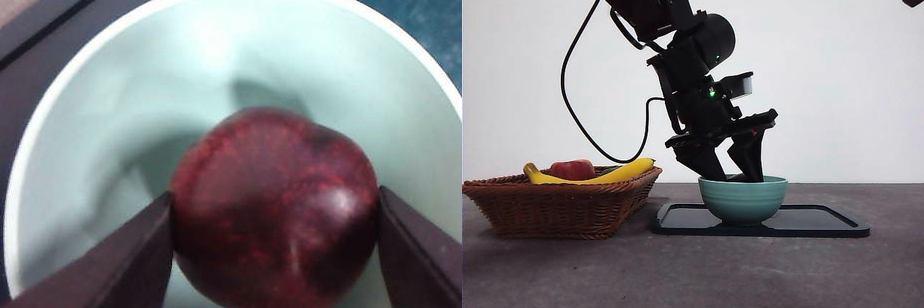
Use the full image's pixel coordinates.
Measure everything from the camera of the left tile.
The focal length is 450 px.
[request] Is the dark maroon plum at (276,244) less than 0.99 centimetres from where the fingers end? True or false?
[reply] false
